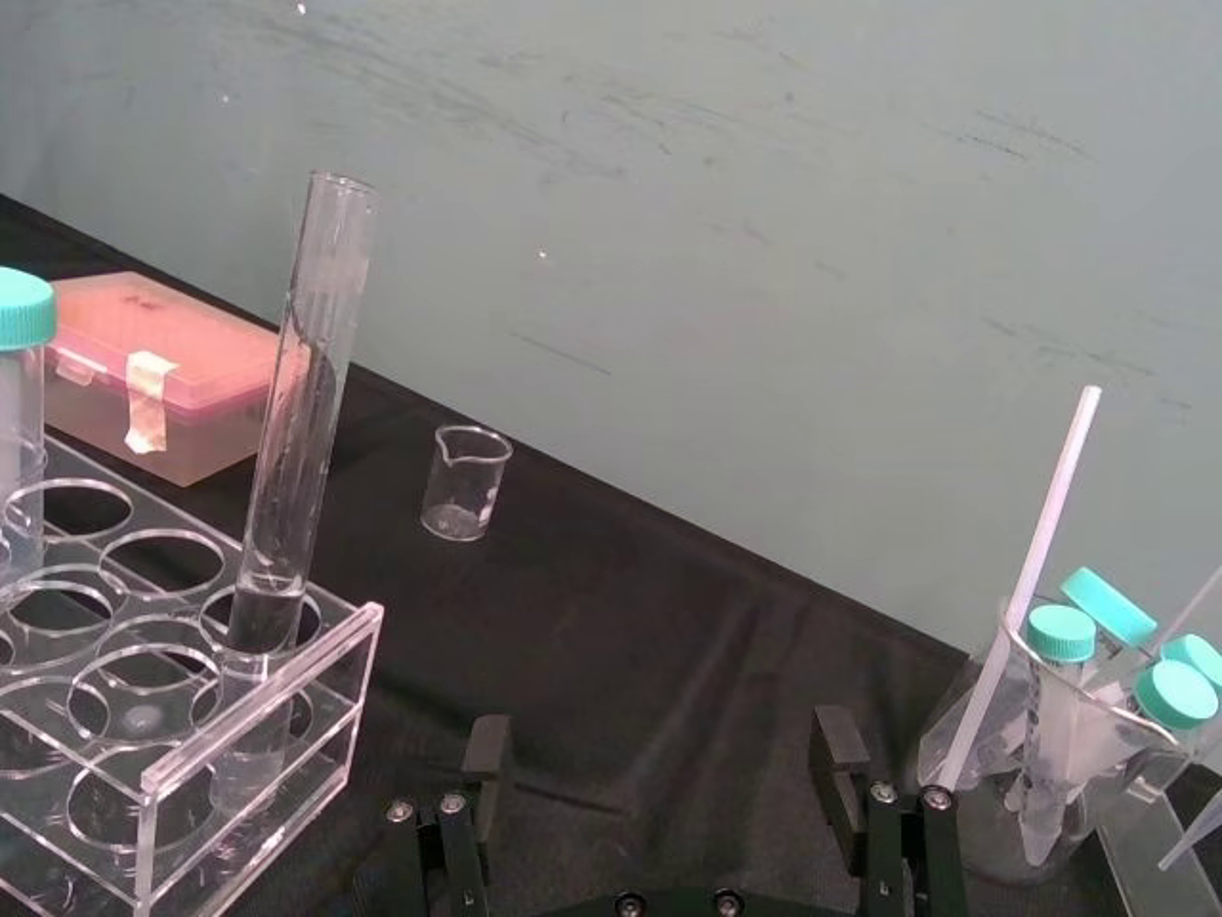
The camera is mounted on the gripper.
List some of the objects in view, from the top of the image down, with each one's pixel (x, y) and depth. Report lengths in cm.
1. glass test tube: [319, 321], 19.1 cm
2. pink plastic box: [168, 383], 32.9 cm
3. small glass beaker: [468, 467], 36.8 cm

